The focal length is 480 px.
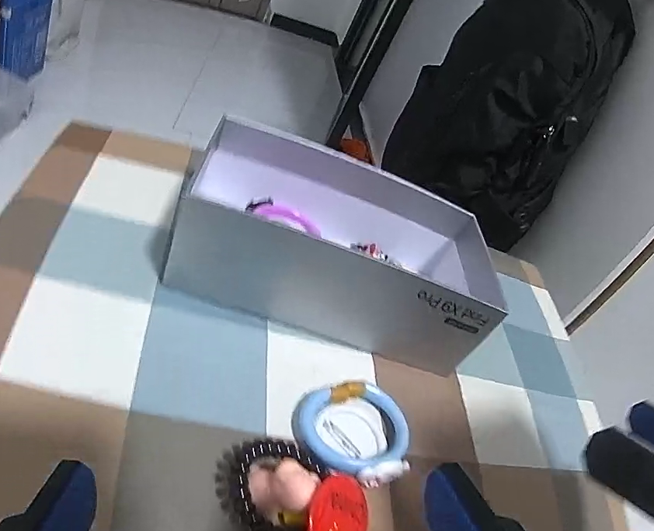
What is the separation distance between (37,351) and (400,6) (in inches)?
39.81

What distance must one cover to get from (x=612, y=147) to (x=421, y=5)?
37.01 inches

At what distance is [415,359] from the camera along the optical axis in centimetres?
27.8

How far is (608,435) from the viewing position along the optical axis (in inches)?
5.08

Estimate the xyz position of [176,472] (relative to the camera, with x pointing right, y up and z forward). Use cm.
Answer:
(-6.1, -8.4, 17.6)

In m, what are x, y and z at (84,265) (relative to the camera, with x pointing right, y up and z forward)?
(-0.128, 0.004, 0.233)

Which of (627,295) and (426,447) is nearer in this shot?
(426,447)

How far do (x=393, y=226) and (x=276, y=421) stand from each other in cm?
16.9

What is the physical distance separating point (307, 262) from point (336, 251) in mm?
16

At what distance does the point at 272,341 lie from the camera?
0.251 m

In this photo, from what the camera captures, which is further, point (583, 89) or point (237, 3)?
point (237, 3)

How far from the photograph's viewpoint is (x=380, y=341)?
269mm

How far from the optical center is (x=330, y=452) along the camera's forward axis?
0.201m

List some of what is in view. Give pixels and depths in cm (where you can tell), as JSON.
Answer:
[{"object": "box", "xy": [321, 275], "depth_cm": 23.9}, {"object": "blue ring", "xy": [351, 430]}, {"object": "pale tiled floor", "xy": [196, 72], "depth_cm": 150.2}]

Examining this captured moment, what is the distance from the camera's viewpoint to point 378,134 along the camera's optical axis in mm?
1340

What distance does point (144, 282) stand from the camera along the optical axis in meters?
0.243

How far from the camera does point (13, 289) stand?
0.660 ft

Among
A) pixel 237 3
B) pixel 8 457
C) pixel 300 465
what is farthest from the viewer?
pixel 237 3
